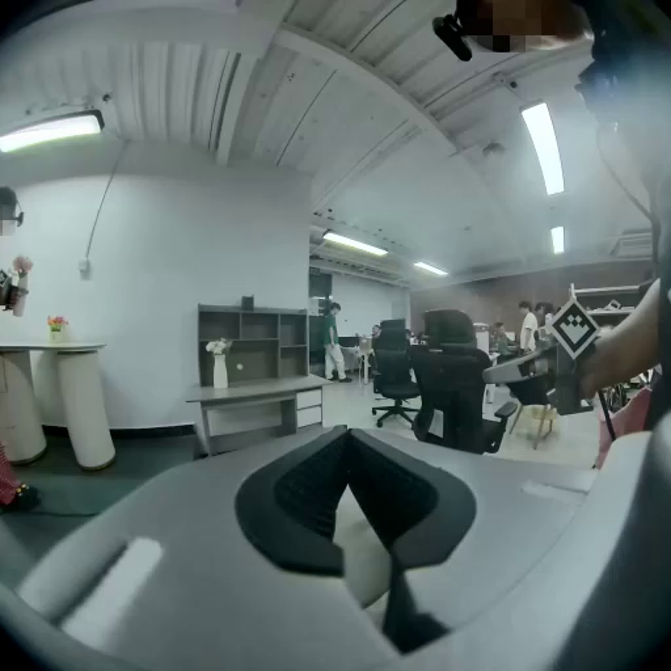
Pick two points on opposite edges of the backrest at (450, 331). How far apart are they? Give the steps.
Physical span ≈ 19.0 cm
Edge pixels: (450, 309), (450, 344)
Span in the image = 344 − 309 = 35 px
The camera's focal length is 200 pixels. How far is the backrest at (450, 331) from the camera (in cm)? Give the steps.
Depth = focal length × physical span ÷ span in the image = 200 × 19.0 ÷ 35 = 108.6 cm
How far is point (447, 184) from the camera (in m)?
2.129
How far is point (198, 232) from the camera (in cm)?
133.5
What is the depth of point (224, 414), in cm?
143.7
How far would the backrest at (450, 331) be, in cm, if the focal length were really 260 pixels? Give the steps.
Depth = focal length × physical span ÷ span in the image = 260 × 19.0 ÷ 35 = 141.1 cm
